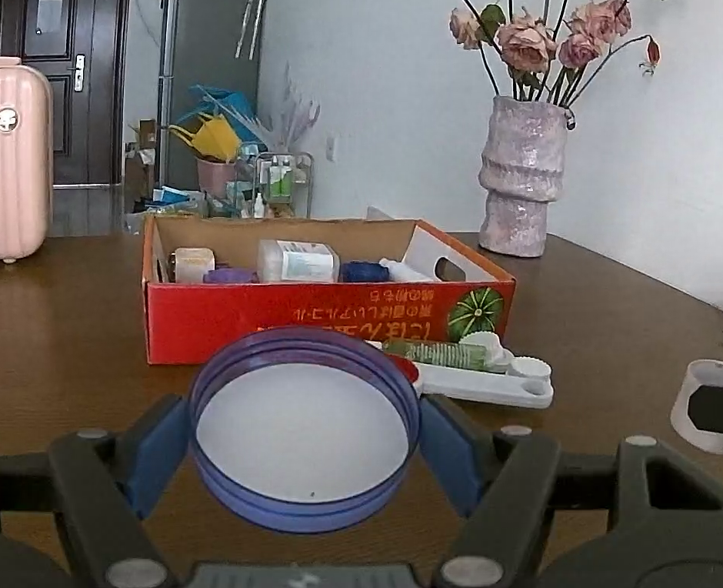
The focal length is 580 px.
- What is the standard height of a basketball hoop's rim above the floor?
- About 3.05 metres (10 feet)
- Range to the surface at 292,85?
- 8.5 feet.
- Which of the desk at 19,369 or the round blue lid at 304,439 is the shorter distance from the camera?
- The round blue lid.
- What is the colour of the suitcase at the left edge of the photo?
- Pale pink
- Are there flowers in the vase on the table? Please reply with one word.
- Yes
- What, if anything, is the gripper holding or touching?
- The gripper is holding a round, blue-purple, lid-like object with a white centre.
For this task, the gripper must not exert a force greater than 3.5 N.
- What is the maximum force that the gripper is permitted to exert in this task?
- 3.5 N
